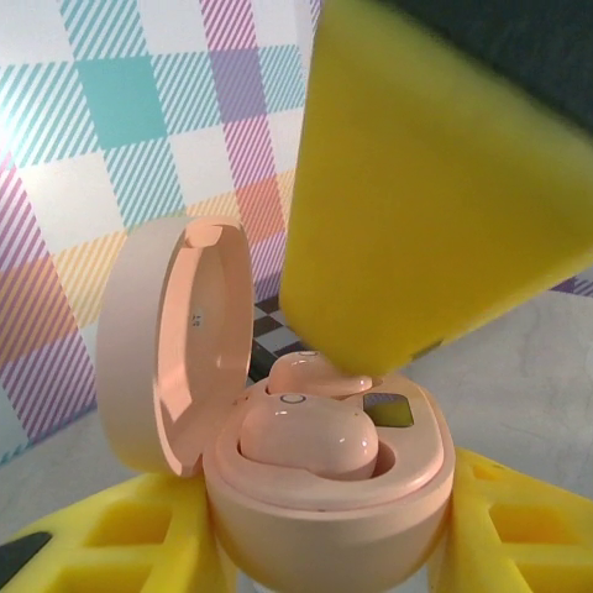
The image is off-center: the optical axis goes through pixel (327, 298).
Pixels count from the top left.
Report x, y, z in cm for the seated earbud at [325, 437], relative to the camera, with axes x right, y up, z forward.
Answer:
(0.0, -1.9, 6.7)
